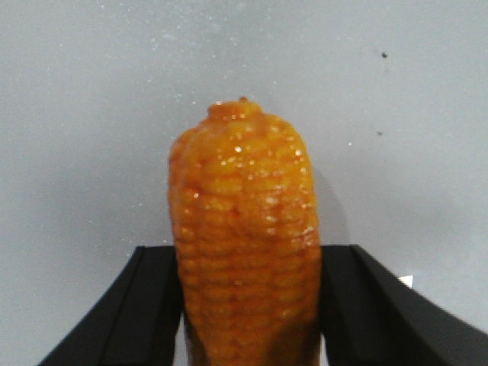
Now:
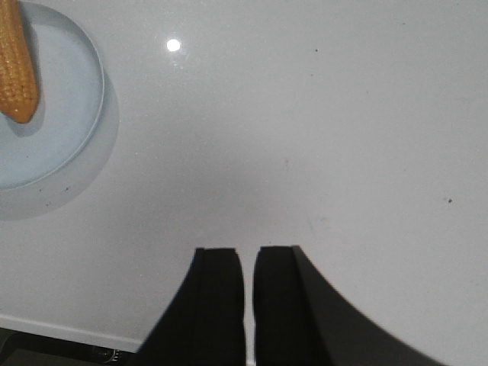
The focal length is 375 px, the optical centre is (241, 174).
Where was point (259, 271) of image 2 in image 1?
on the gripper
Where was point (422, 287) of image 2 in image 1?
out of view
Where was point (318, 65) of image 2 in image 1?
[390, 95]
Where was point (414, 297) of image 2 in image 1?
out of view
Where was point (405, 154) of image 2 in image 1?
out of view
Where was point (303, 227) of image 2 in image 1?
out of view
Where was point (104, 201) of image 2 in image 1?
out of view
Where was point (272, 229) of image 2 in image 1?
out of view
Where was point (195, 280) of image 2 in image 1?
on the gripper
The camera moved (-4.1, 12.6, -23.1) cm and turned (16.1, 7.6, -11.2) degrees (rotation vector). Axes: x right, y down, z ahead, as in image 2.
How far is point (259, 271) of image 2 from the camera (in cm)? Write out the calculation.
Same point in image 1: it moves with the camera, so can't triangulate
Estimated depth ~ 10.1 cm
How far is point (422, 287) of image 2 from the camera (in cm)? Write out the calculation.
Same point in image 1: out of view, so can't triangulate
Estimated depth ~ 32.5 cm
